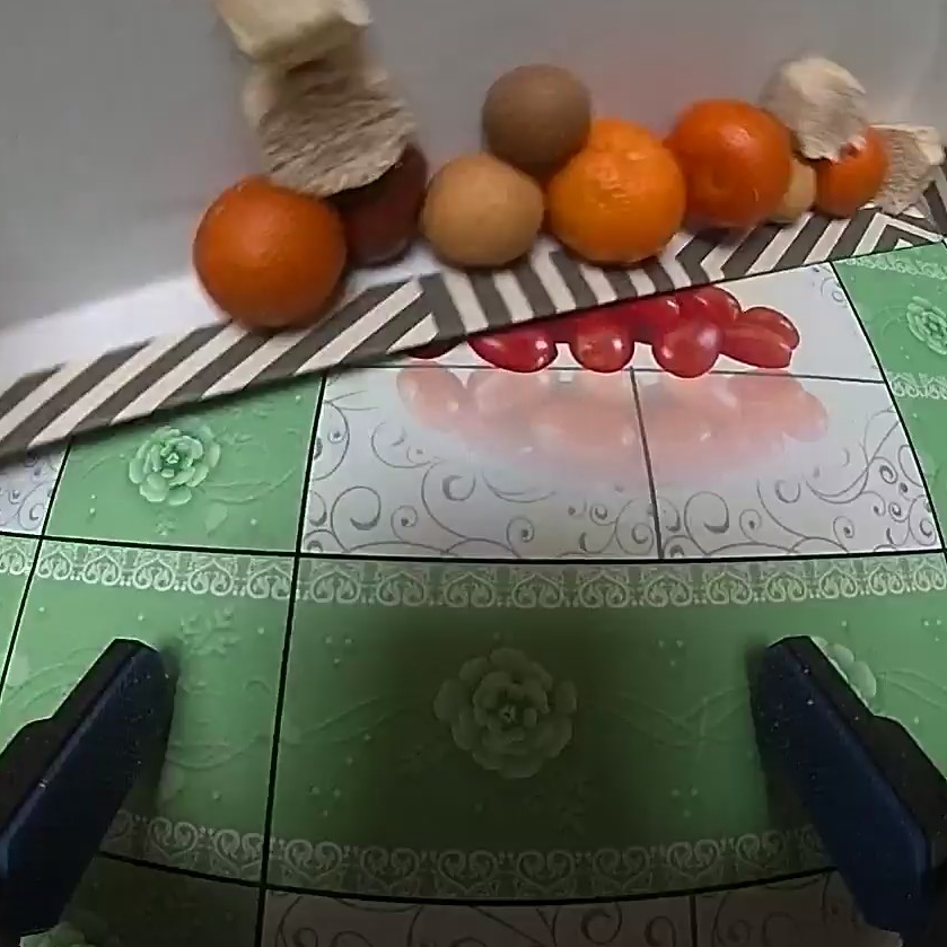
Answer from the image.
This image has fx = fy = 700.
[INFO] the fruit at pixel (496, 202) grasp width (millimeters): 26
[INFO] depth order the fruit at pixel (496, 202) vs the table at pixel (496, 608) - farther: fruit
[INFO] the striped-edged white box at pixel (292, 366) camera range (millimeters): 146
